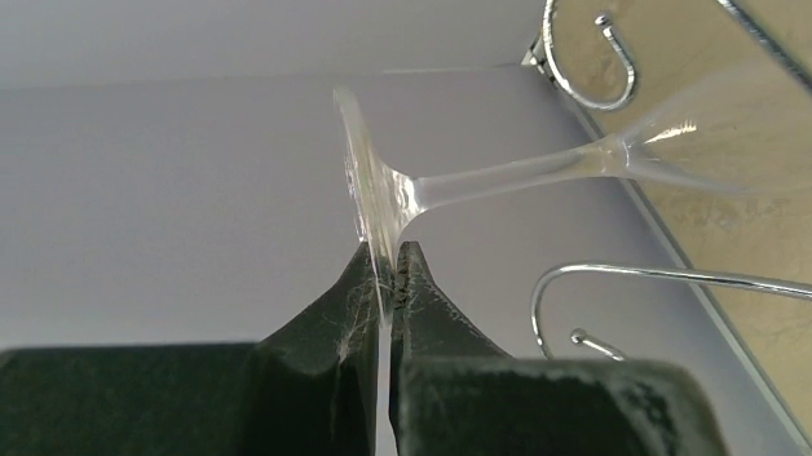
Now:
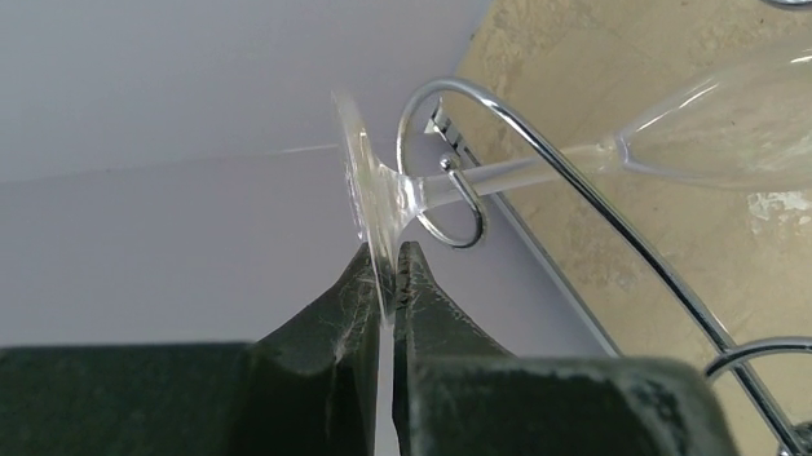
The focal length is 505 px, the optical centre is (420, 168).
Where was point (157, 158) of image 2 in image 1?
[269, 69]
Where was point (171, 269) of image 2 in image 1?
[281, 170]
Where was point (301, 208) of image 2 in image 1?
[399, 126]
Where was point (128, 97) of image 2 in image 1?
[249, 6]
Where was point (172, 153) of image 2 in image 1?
[283, 65]
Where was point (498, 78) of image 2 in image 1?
[608, 5]
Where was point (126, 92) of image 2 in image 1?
[247, 1]
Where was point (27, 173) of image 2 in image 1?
[161, 74]
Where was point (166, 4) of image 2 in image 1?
out of view
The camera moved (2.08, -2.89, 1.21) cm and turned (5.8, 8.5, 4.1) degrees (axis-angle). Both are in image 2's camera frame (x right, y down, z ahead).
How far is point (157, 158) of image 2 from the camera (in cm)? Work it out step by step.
Match in image 1: (269, 69)
Lens distortion: small
Corrected for the turn = (269, 69) rotated by (-5.8, -8.5, -4.1) degrees = (180, 131)
Disparity in y = 131 - 158 = -27 px
Pixels from centre = 131 - 168 = -37 px
Depth = (focal length * move down - pixels from centre * move ahead) / disparity = (505 * (-2.89) - (-37) * 1.21) / (-27) = (-1459.45 - (-44.77)) / (-27) = -1414.68 / (-27) = 52.4 cm
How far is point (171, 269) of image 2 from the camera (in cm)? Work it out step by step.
Match in image 1: (281, 170)
Lens distortion: small
Corrected for the turn = (281, 170) rotated by (-5.8, -8.5, -4.1) degrees = (197, 236)
Disparity in y = 236 - 269 = -33 px
Pixels from centre = 236 - 168 = 68 px
Depth = (focal length * move down - pixels from centre * move ahead) / disparity = (505 * (-2.89) - 68 * 1.21) / (-33) = (-1459.45 - 82.28) / (-33) = -1541.73 / (-33) = 46.7 cm
